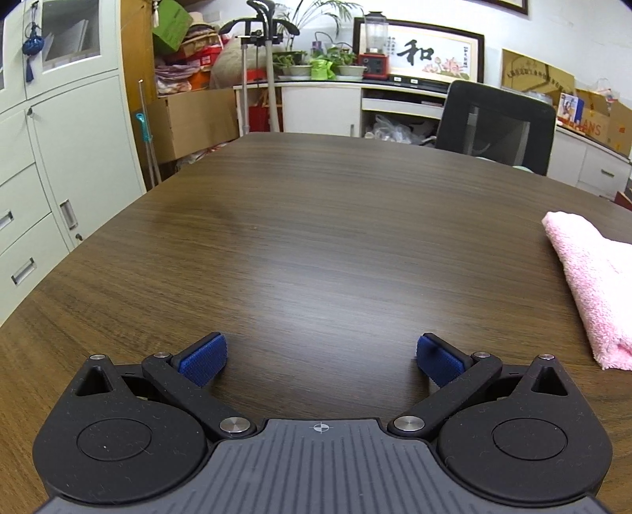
(1) How far do you reckon point <384, 336> is from the black chair at <493, 127>?
Solution: ~40.2 in
(2) How far from the camera would you say point <316, 252> is?
Solution: ~8.5 in
(3) I'm trying to figure out if point <374, 329> or point <353, 126> is closer to the camera. Which?
Solution: point <374, 329>
(4) Could you figure out which of the black chair at <493, 127> and point <396, 49> is farther away?
Solution: point <396, 49>
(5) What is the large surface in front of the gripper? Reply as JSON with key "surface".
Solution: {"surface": "brown wooden table"}
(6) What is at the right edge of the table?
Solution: A folded pink towel
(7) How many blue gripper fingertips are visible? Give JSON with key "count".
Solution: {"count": 2}
